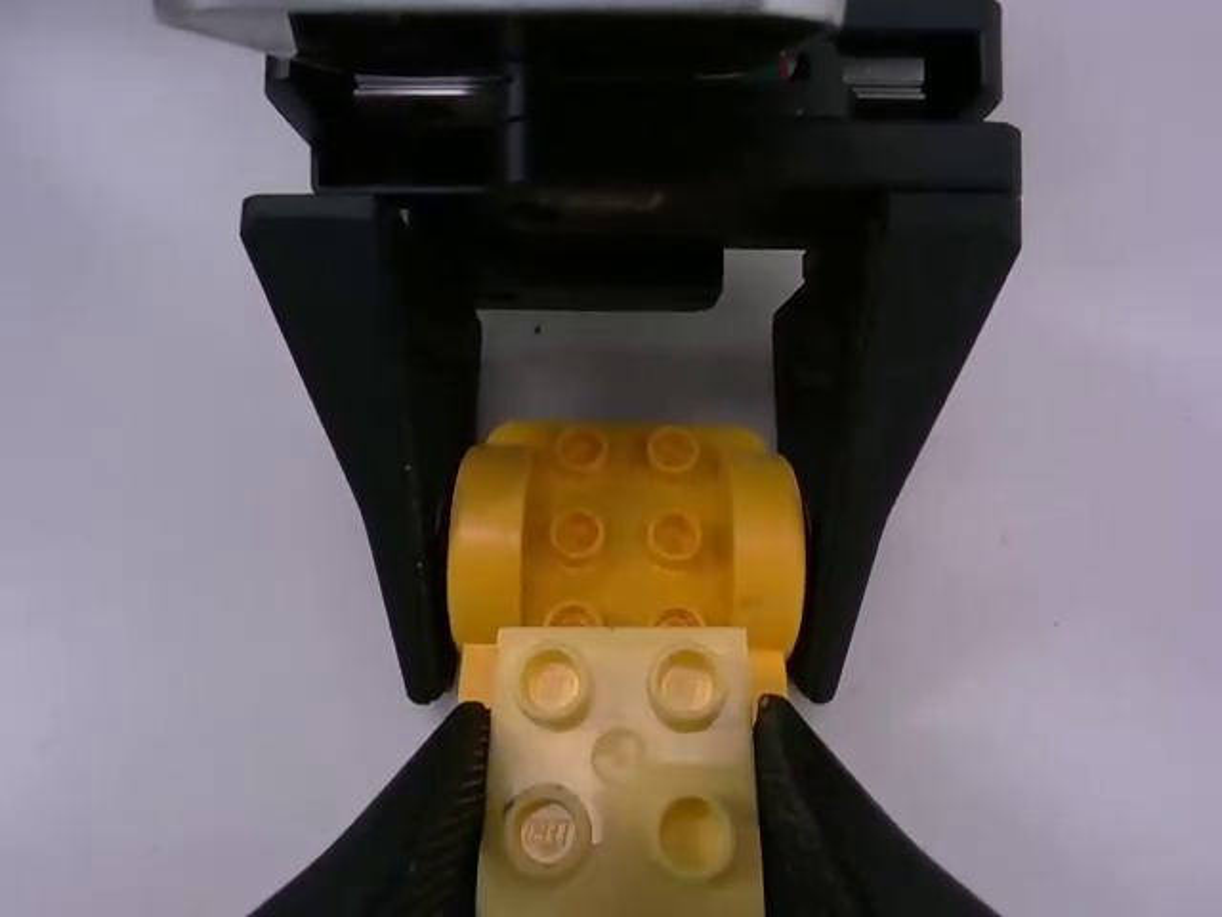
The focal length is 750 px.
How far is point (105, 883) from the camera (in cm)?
11.9
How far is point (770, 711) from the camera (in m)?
0.086
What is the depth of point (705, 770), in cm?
8.6
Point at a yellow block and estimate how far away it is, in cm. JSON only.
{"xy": [583, 526], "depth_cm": 12.1}
